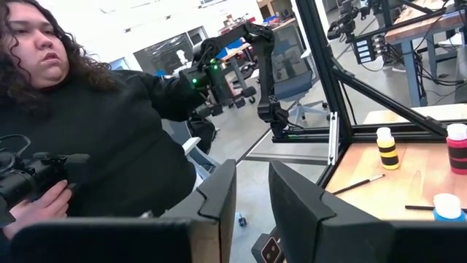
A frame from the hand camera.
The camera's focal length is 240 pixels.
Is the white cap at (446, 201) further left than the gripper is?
no
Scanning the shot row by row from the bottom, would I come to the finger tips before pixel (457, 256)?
no
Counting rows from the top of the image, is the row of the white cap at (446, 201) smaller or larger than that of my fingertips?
larger
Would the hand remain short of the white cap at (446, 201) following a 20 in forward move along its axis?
no
